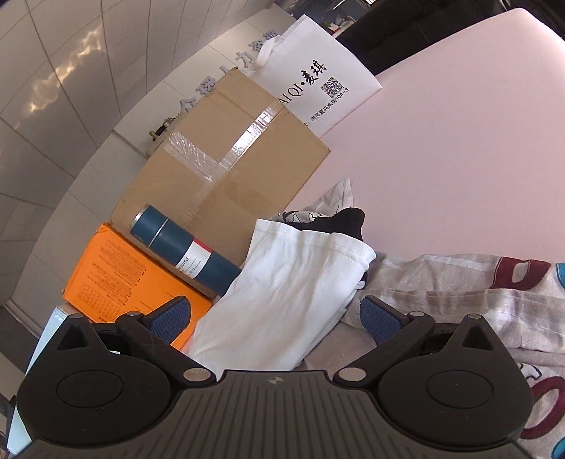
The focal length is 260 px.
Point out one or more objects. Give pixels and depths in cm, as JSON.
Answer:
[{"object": "white paper bag", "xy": [318, 77], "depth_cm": 55.2}, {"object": "brown cardboard box", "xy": [226, 169], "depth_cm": 51.4}]

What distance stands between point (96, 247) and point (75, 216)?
12.915 ft

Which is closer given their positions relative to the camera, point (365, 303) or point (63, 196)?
point (365, 303)

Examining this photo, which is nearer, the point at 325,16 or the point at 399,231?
the point at 399,231

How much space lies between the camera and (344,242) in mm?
207

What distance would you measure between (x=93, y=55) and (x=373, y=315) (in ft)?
9.873

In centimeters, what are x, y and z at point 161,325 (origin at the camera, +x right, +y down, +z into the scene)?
(-4.7, 3.8, 9.9)

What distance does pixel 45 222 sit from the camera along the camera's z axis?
3012 millimetres

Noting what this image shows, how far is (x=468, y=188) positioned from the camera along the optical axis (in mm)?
185

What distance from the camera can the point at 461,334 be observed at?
0.065m

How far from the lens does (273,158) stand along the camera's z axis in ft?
1.755

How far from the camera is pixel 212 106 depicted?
48.3 cm

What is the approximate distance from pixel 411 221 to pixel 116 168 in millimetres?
4323

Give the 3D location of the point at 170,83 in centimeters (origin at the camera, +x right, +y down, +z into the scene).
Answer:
(-175.2, -260.3, 373.6)

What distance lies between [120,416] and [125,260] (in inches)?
20.30

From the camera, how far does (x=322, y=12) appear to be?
4185mm

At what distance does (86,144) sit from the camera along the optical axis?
115.96 inches

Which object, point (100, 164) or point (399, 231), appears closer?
point (399, 231)
